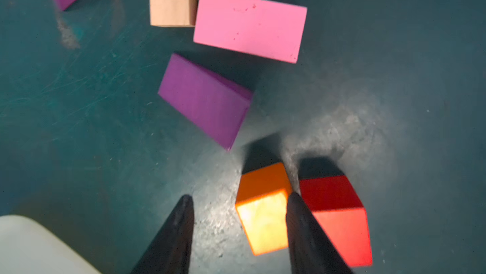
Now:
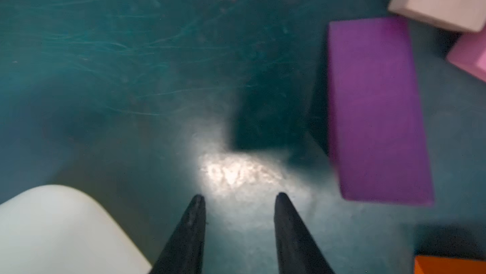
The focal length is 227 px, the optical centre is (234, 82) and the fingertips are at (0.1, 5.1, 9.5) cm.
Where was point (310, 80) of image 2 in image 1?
[138, 80]
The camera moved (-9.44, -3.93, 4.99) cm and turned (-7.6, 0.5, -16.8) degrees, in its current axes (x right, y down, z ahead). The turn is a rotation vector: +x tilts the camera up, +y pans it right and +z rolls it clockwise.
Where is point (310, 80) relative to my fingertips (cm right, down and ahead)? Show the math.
In image 1: (138, 80)
Lens distortion: small
Corrected for the turn = (138, 80) rotated by (7.6, -0.5, 16.8) degrees = (143, 21)
Disparity in x = 143 - 310 = -167 px
Pixels from centre = 143 - 234 = -91 px
Depth = (focal length × move right - pixels from centre × move ahead) / disparity = (227 × (-9.44) - (-91) × 4.99) / (-167) = (-2142.88 - (-454.09)) / (-167) = -1688.79 / (-167) = 10.1 cm
Right of the camera = (x - centre x) × depth / focal length = (310 - 234) × 10.1 / 227 = 3.4 cm
Down from the camera = (y - centre y) × depth / focal length = (80 - 82) × 10.1 / 227 = -0.1 cm
From the fingertips = (right, down, depth) - fingertips = (3.4, -0.1, 10.1) - (0.1, 5.1, 9.5) = (3.3, -5.2, 0.6) cm
Would the fingertips close on that exact spot? no
